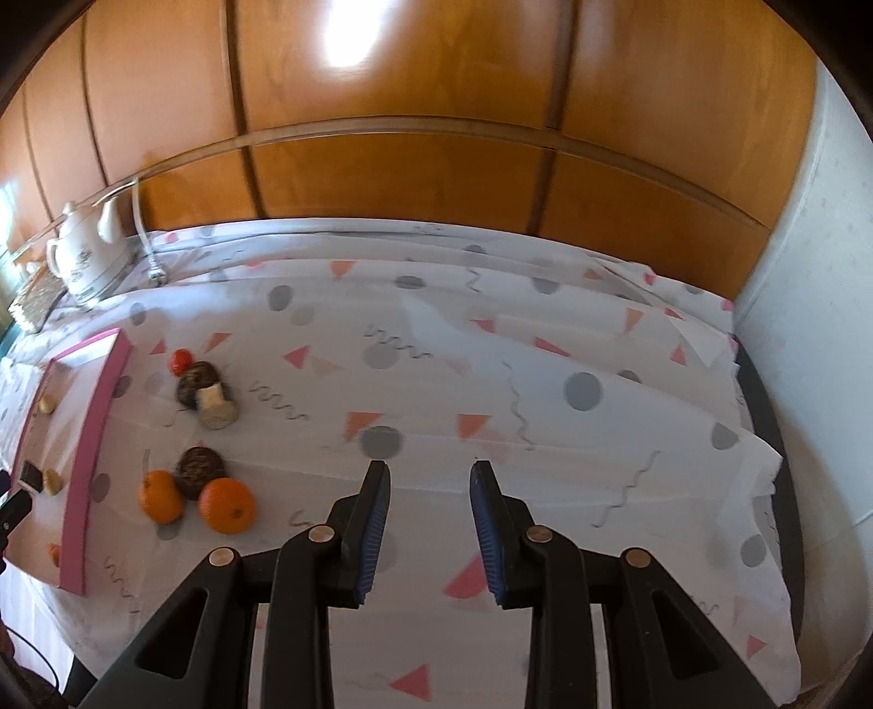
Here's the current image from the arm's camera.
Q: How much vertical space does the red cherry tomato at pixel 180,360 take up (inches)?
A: It stands 1.0 in high.
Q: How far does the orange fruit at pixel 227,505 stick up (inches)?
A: It's 1.3 in tall.
